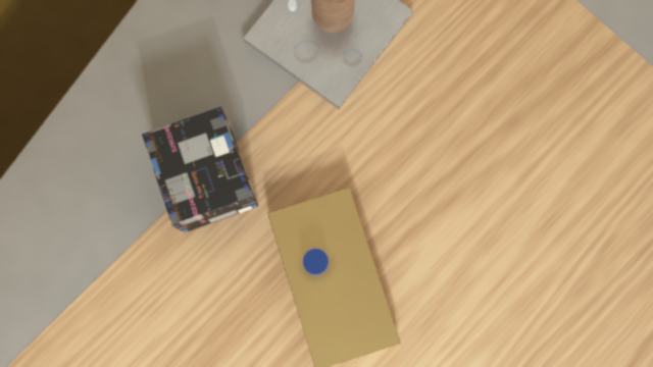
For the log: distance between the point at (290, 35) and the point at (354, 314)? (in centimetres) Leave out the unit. 28
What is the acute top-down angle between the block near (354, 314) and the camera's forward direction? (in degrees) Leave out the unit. 17
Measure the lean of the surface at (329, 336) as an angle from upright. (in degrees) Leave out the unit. 90
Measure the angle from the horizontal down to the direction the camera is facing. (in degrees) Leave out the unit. 80
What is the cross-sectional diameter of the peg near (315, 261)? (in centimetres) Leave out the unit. 2
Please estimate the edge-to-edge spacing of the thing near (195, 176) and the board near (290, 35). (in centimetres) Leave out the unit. 7
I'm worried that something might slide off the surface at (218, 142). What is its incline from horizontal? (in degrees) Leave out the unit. 0
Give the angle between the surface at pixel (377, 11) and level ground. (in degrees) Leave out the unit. 0
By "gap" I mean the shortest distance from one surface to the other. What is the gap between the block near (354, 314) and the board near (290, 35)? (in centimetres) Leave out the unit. 8
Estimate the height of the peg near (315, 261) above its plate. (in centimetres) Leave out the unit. 2
